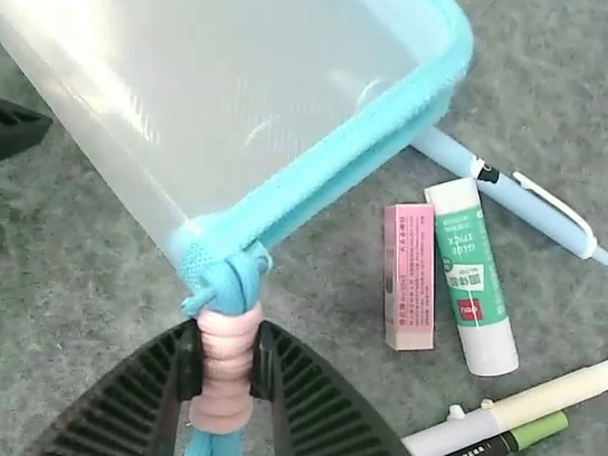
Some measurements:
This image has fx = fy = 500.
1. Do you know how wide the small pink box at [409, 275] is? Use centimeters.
about 1.9 cm
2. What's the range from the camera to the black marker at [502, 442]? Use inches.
about 8.4 in
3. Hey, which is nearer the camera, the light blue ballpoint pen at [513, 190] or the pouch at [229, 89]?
the pouch
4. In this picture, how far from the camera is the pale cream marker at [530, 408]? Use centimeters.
about 21.4 cm
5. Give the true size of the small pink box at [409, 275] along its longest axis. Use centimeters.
about 5.9 cm
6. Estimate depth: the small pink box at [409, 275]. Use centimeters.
about 20.2 cm
